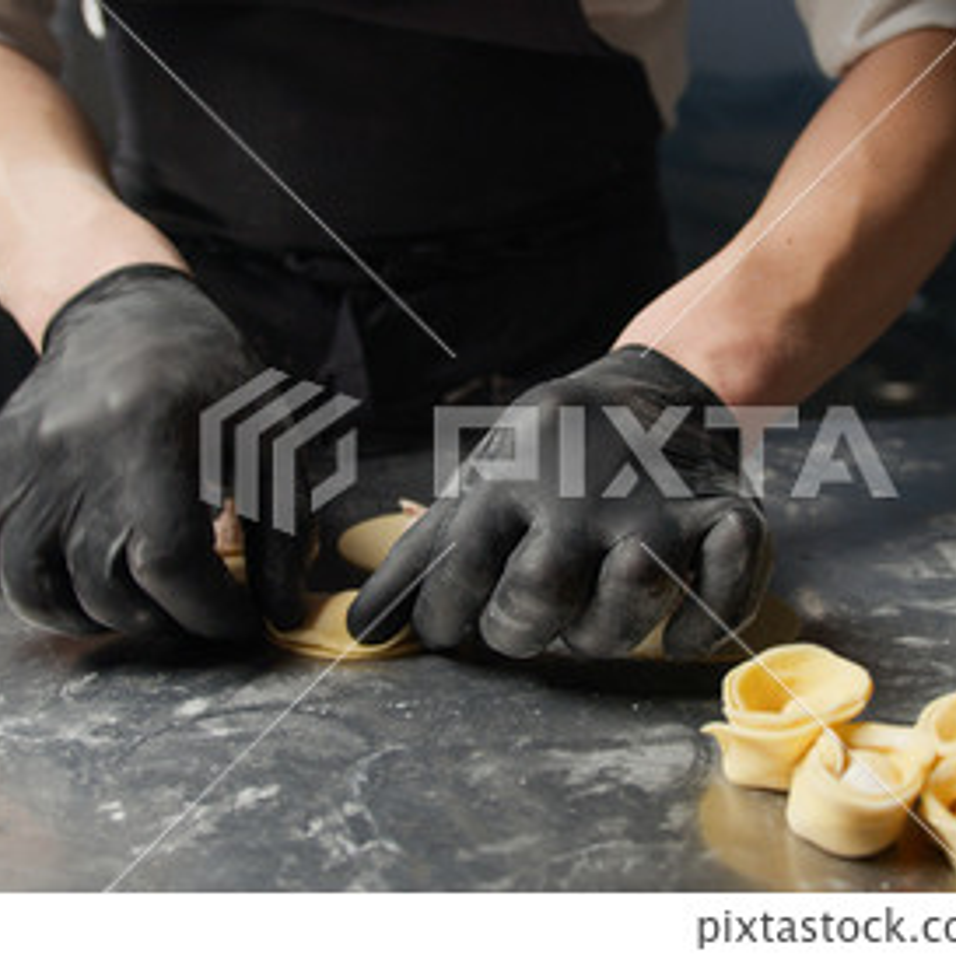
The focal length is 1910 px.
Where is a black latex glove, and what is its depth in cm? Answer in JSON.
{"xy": [583, 537], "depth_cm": 65.5}
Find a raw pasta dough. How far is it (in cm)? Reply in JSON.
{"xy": [782, 712], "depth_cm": 61.8}
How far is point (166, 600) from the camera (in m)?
0.669
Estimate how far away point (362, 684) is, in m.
0.669
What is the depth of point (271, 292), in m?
0.944
